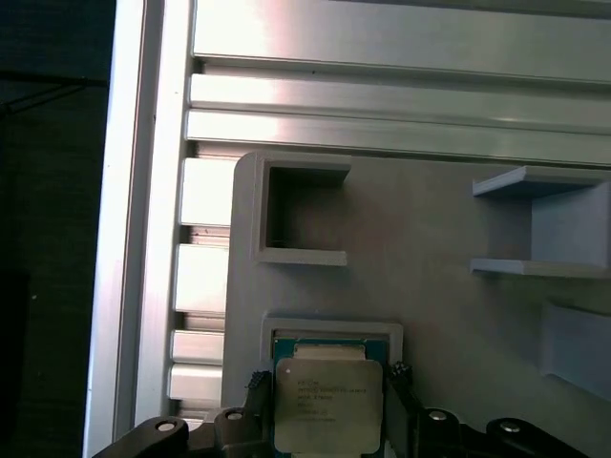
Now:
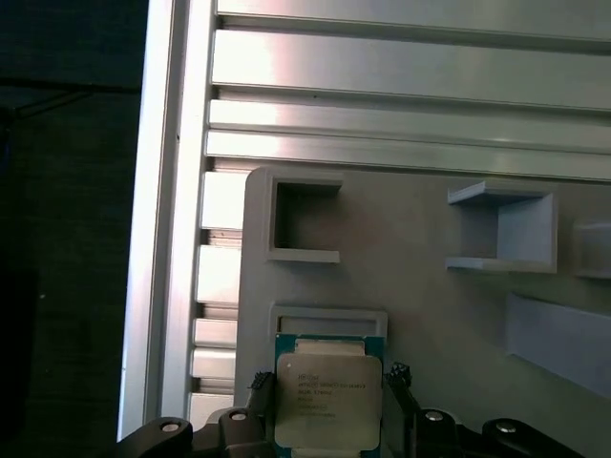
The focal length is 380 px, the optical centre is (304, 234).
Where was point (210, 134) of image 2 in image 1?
[191, 114]
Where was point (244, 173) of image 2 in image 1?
[232, 159]
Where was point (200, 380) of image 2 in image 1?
[179, 402]
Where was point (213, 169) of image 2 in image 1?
[195, 155]
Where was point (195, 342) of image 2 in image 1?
[173, 357]
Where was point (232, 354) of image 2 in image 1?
[217, 372]
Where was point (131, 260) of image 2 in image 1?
[99, 261]
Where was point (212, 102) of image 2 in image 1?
[193, 77]
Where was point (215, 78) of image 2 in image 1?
[197, 49]
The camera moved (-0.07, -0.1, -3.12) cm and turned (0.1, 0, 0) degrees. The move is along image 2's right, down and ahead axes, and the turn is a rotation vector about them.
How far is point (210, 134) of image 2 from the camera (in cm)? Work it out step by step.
In image 1: (191, 114)
Lens distortion: small
With the camera's turn undone = (191, 114) rotated by (-0.1, 0, 0) degrees = (191, 115)
Parallax in x = 191 − 210 = -19 px
Pixels from centre = 191 − 304 = -113 px
Depth = (focal length × move right − pixels from centre × move ahead) ÷ parallax = (380 × (-0.07) − (-113) × (-3.12)) ÷ (-19) = (-26.6 − 352.56) ÷ (-19) = -379.16 ÷ (-19) = 20.0 cm
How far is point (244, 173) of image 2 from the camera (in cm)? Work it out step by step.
In image 1: (232, 159)
Lens distortion: small
With the camera's turn undone = (232, 159) rotated by (-0.1, 0, 0) degrees = (232, 160)
Parallax in y = 160 − 173 = -13 px
Pixels from centre = 160 − 234 = -74 px
Depth = (focal length × move down − pixels from centre × move ahead) ÷ parallax = (380 × (-0.1) − (-74) × (-3.12)) ÷ (-13) = (-38 − 230.88) ÷ (-13) = -268.88 ÷ (-13) = 20.7 cm
